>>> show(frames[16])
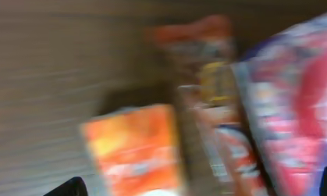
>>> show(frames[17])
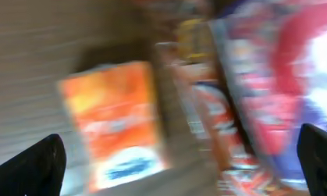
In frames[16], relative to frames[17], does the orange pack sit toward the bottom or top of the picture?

bottom

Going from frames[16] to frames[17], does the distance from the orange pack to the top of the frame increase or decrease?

decrease

